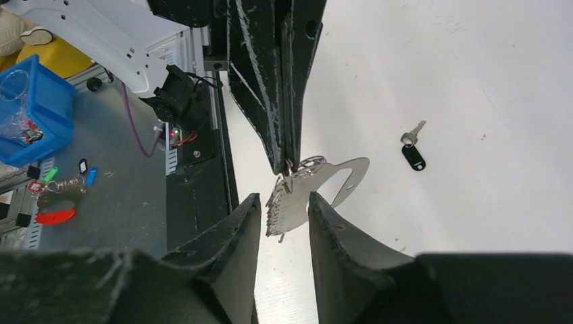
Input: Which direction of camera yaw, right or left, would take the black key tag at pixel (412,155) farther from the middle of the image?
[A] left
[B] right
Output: [A]
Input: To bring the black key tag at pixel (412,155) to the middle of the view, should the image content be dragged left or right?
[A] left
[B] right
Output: [A]
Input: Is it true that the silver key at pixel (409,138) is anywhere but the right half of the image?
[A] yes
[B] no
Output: [B]
